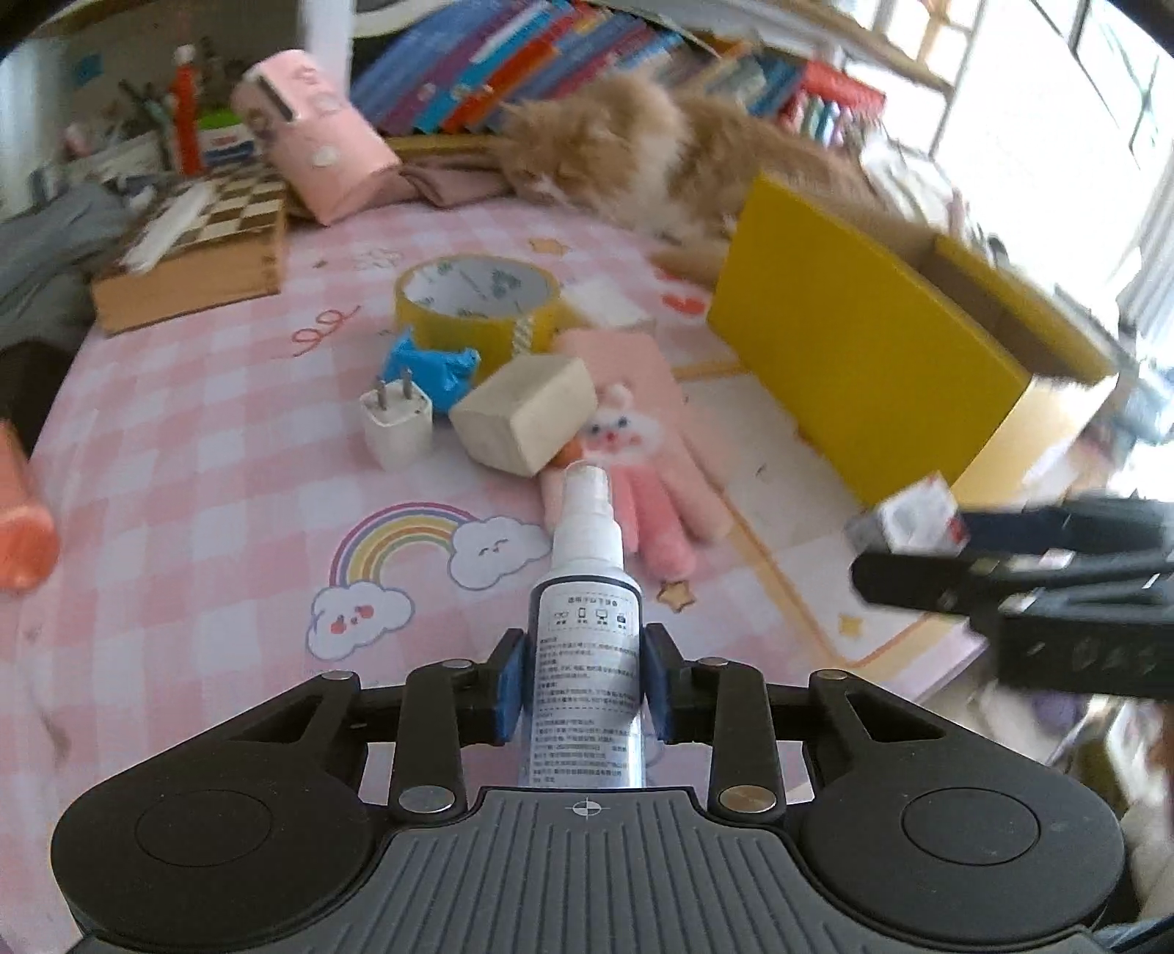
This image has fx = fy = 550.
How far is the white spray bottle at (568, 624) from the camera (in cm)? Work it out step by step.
Real size: about 2.7 cm
Edge pixels: (528, 623), (641, 628)
Size in pixels = sqrt((641 - 528)^2 + (628 - 623)^2) = 113 px
Distance from the camera = focal length * real size / size in pixels = 550 * 2.7 / 113 = 13.1 cm
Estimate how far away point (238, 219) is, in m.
0.293
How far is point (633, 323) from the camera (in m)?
0.299
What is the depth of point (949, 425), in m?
0.214
